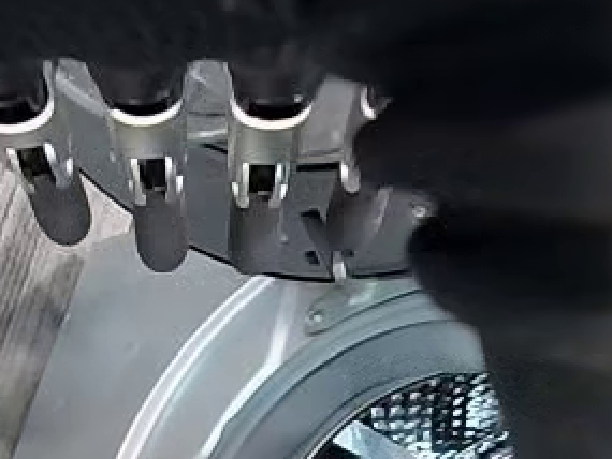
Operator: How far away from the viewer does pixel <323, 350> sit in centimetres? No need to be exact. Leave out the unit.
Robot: 43
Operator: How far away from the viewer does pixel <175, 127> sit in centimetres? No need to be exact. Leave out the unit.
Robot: 14
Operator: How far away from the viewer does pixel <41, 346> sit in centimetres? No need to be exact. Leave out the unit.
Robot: 62
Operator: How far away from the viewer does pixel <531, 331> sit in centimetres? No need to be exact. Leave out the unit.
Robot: 7
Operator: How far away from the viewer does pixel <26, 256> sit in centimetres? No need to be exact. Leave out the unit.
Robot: 62
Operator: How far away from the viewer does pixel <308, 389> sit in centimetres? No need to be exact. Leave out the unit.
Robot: 43
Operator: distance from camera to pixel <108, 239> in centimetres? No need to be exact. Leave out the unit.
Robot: 63
